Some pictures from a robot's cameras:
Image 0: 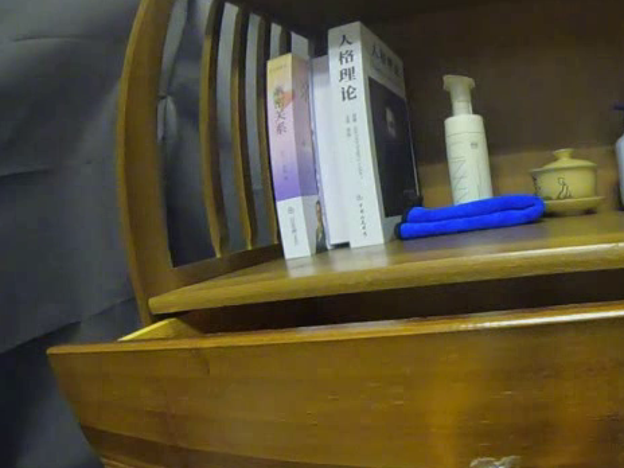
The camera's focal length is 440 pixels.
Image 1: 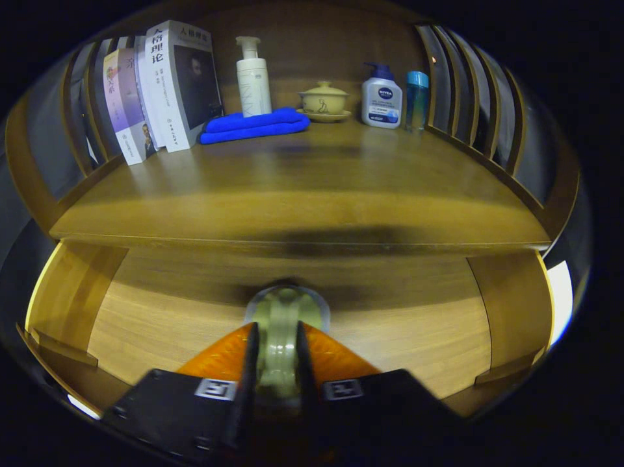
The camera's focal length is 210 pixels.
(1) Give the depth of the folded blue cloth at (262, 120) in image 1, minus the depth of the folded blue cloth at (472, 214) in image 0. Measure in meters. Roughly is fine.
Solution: -0.16
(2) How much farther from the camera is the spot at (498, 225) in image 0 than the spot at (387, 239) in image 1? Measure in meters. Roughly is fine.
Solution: 0.26
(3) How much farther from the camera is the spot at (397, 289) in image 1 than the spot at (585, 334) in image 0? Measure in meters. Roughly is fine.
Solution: 0.10
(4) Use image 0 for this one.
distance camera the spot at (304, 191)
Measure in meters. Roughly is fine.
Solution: 0.44
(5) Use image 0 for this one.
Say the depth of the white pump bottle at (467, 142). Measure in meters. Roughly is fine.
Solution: 0.45
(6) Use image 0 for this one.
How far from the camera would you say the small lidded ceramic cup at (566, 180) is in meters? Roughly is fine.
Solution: 0.41
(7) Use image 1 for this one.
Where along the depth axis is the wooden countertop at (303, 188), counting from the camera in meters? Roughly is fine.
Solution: 0.15
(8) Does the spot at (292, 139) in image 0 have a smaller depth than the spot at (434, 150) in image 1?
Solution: no
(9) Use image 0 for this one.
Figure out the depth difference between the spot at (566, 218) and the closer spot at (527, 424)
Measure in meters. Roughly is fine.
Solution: 0.27
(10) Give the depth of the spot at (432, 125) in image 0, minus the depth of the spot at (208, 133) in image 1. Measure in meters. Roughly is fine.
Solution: 0.34
